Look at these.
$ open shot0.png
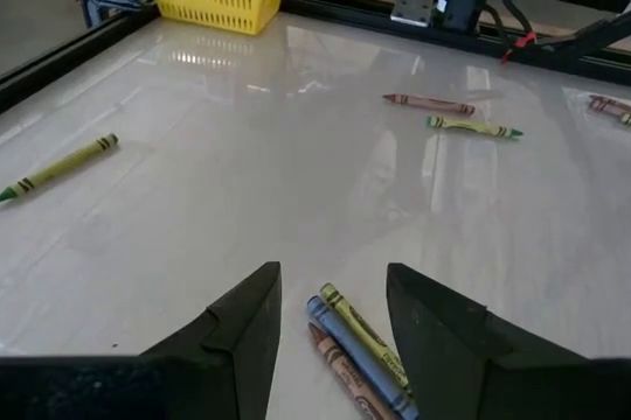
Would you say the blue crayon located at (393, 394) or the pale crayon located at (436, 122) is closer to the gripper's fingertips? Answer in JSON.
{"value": "blue crayon"}
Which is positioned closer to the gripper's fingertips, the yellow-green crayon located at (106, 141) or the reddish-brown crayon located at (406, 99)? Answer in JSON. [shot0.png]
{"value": "yellow-green crayon"}
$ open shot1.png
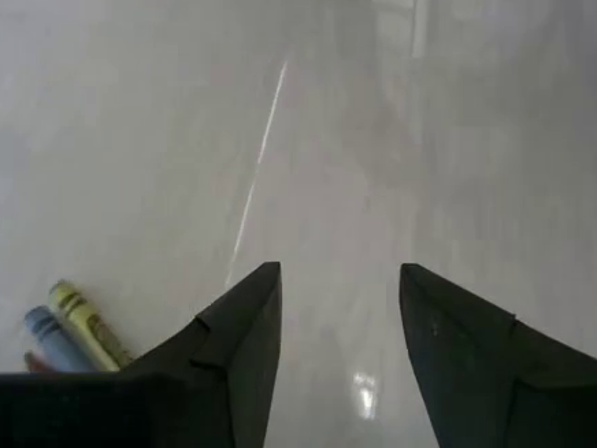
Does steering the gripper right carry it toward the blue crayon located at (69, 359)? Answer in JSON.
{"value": false}
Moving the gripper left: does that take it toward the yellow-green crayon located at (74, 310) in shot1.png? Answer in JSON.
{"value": true}
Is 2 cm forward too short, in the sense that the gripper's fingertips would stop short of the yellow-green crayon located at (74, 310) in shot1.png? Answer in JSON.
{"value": true}
